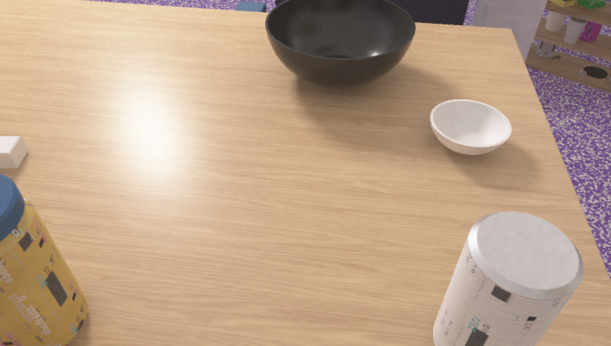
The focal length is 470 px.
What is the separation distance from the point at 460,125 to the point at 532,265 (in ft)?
1.026

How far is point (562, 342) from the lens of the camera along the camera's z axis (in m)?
0.366

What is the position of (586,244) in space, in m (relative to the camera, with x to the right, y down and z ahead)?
(0.261, 0.067, 0.436)

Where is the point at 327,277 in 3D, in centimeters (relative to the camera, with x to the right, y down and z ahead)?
(1.9, 9.1, 40.8)

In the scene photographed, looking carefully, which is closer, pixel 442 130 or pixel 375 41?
pixel 442 130

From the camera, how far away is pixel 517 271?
0.268m

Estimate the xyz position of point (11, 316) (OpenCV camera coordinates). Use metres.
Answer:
(-0.193, 0.094, 0.308)

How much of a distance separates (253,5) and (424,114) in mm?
1295

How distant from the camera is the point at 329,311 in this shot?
38.4cm

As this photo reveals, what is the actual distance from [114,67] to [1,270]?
17.28 inches

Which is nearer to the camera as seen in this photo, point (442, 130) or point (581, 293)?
point (581, 293)

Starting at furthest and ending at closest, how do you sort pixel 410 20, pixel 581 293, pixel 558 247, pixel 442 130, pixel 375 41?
pixel 375 41
pixel 410 20
pixel 442 130
pixel 581 293
pixel 558 247

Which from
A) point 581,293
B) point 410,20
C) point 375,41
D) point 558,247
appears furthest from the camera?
point 375,41

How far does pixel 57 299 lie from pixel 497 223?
0.305 m

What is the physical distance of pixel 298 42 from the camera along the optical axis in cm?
67.4

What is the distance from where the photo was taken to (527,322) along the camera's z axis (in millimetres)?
276

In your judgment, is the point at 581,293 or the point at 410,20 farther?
the point at 410,20

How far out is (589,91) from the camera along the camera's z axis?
2.050 meters

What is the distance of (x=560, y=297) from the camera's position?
260 mm

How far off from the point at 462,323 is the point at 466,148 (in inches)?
9.32

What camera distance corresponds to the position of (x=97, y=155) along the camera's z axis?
1.718ft

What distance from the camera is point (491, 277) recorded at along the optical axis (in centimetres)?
26.8

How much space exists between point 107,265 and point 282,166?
199 mm
